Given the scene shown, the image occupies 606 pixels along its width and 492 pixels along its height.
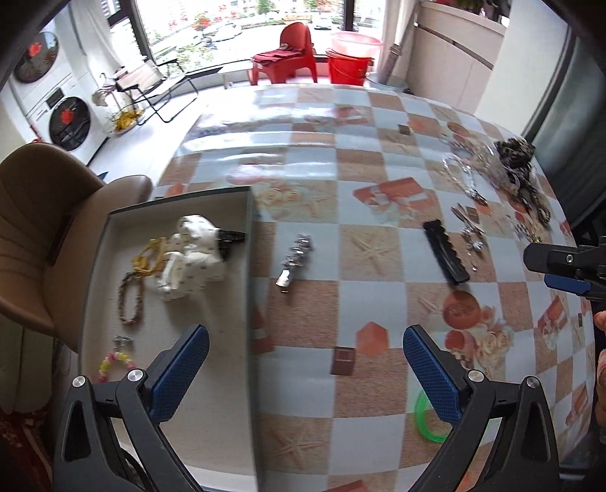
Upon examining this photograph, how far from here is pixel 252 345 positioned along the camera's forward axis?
0.186 m

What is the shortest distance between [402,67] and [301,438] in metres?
2.073

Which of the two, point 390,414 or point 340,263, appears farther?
point 340,263

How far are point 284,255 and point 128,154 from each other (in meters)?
1.821

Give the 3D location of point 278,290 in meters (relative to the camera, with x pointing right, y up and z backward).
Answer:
(-0.026, -0.030, -0.218)

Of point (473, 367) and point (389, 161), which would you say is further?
point (389, 161)

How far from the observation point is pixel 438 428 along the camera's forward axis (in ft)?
0.498

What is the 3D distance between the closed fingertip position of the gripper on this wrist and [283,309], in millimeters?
83

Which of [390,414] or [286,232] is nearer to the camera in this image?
[390,414]

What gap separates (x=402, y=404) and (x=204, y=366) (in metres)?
0.184

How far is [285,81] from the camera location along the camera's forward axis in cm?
124.2

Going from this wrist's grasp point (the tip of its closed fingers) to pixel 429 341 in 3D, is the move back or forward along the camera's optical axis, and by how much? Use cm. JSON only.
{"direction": "back", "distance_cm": 4.3}

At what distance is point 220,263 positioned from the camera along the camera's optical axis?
0.608 feet

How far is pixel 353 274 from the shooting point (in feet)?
0.731

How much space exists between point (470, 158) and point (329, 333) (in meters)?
0.366

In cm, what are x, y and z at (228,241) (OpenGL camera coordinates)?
(-7.8, 1.7, -22.5)

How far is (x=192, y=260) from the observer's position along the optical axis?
0.169 metres

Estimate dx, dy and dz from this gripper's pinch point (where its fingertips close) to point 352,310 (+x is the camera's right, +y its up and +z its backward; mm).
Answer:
(43, -13, -77)

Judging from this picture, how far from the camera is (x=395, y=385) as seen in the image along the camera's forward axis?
17.6cm

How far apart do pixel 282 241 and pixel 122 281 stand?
0.652 feet

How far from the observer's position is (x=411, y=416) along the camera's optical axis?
16.1cm

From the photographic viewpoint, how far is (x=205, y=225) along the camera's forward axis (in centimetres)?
19.7

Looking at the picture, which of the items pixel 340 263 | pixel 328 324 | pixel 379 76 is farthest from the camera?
pixel 379 76

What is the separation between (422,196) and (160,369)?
304mm

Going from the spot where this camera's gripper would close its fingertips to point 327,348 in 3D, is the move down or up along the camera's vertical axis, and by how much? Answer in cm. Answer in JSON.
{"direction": "down", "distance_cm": 4.4}

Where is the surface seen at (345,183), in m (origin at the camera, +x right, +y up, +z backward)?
(0.049, 0.092, -0.272)

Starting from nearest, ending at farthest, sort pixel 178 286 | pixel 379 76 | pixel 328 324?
pixel 178 286
pixel 328 324
pixel 379 76
